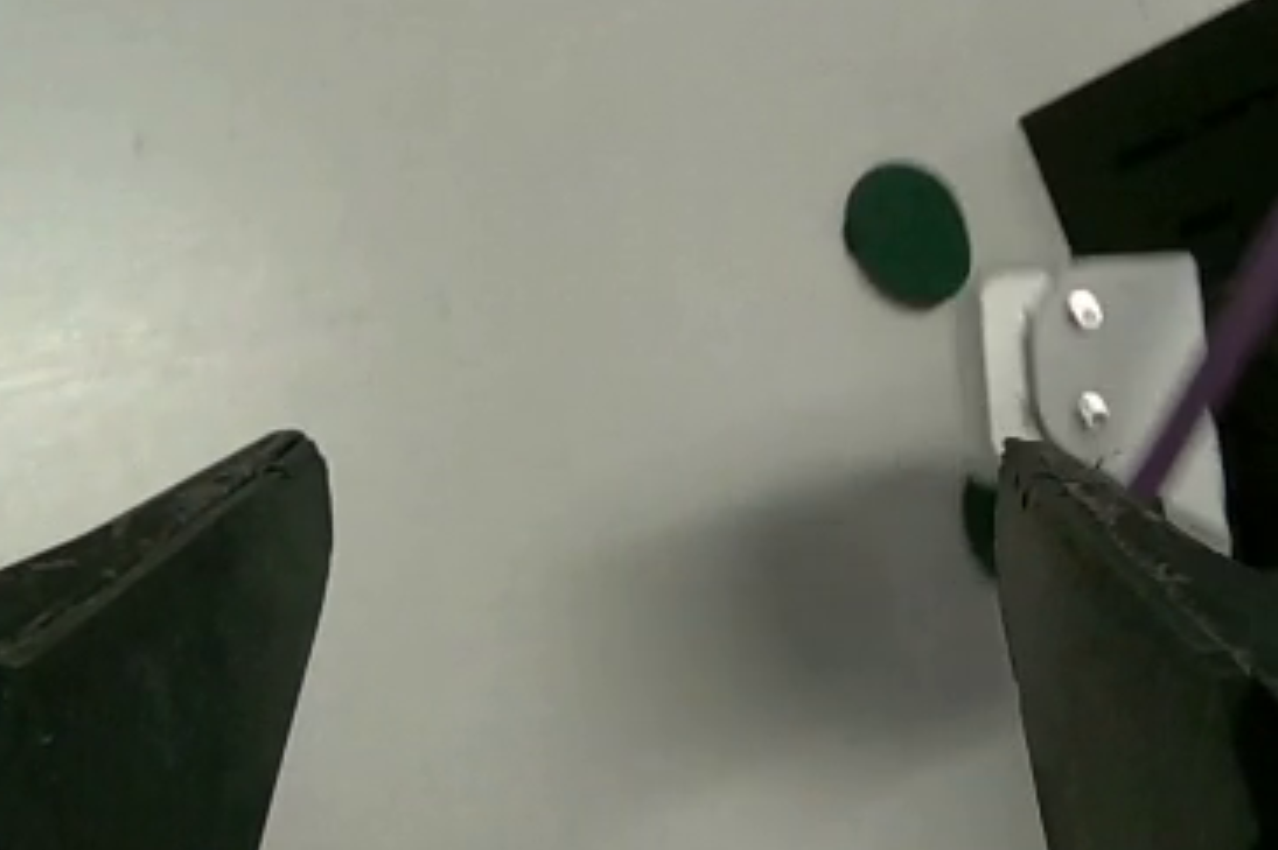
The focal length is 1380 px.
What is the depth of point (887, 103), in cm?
49.3
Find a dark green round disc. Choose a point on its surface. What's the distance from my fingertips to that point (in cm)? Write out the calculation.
Where the fingertips would meet: at (656, 468), depth ≈ 14.9 cm
Dark green round disc: at (908, 239), depth ≈ 47.6 cm
Ahead = object depth − fingertip depth = 47.6 − 14.9 = 32.7 cm
Right of the fingertips ≈ 7.5 cm
Down from the fingertips ≈ -4.2 cm
Distance = √(ahead² + right² + down²) = √(32.7² + 7.5² + (-4.2)²) = 33.8 cm
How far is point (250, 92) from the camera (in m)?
0.369
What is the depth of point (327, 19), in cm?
38.7
